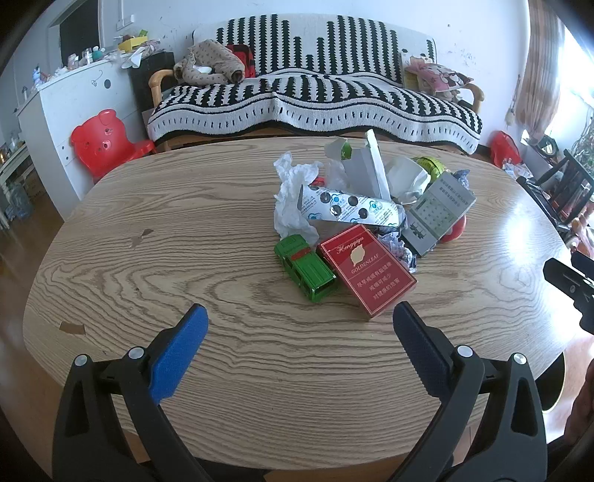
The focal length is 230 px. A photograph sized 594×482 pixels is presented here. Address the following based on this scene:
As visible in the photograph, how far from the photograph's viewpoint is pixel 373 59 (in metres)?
1.010

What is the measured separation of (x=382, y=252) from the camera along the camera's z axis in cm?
21.0

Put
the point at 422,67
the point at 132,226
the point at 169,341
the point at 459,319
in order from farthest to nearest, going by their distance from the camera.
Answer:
the point at 422,67, the point at 132,226, the point at 459,319, the point at 169,341

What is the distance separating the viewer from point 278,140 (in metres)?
0.460

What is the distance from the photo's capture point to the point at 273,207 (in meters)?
0.308

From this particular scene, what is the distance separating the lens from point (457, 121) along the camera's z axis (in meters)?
0.775

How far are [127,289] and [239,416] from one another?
0.196 m

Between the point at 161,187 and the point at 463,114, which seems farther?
the point at 463,114

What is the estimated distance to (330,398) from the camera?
15.2cm

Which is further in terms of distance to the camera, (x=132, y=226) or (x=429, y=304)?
(x=132, y=226)

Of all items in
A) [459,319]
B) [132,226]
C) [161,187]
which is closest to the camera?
[459,319]

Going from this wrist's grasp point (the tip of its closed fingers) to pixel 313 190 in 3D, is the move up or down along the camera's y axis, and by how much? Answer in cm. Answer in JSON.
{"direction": "up", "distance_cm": 8.4}

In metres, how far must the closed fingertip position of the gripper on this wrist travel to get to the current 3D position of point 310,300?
0.088

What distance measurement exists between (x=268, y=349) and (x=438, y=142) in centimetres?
110.1

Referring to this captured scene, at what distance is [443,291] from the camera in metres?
0.215

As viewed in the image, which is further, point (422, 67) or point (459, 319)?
point (422, 67)

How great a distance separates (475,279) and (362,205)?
18.0 centimetres

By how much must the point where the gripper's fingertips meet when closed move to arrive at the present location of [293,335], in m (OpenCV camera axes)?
(-0.003, 0.051, 0.061)

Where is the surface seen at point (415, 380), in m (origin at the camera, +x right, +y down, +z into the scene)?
(0.105, 0.126, 0.155)

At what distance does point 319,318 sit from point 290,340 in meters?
0.034

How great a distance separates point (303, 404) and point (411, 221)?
23.3 centimetres

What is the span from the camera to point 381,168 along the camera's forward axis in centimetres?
23.8

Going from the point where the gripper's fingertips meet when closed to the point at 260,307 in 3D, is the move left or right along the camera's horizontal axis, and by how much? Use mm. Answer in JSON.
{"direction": "left", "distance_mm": 36}

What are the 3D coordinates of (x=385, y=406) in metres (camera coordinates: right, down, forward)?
(0.074, 0.140, 0.142)

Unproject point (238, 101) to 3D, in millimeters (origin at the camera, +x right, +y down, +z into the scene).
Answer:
(-245, -572, 790)

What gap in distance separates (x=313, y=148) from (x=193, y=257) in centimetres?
31.6

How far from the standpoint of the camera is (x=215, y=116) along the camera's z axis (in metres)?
0.821
